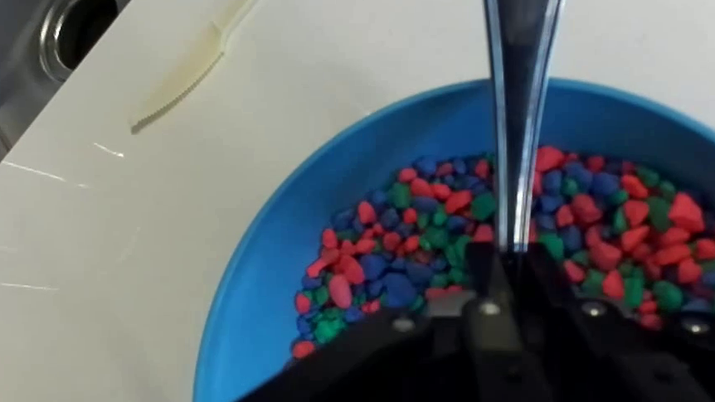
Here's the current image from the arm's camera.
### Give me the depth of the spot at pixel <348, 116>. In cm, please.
Seen from the camera, the spot at pixel <348, 116> lies at a depth of 26.5 centimetres.

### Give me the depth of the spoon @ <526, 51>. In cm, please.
Seen from the camera, the spoon @ <526, 51> lies at a depth of 13.4 centimetres.

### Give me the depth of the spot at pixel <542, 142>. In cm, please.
Seen from the camera, the spot at pixel <542, 142> lies at a depth of 17.7 centimetres.

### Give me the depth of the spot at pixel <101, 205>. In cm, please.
Seen from the camera, the spot at pixel <101, 205> lies at a depth of 32.0 centimetres.

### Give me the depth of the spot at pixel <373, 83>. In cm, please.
Seen from the camera, the spot at pixel <373, 83> lies at a depth of 26.3 centimetres.

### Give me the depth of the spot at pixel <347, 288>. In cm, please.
Seen from the camera, the spot at pixel <347, 288> lies at a depth of 20.0 centimetres.

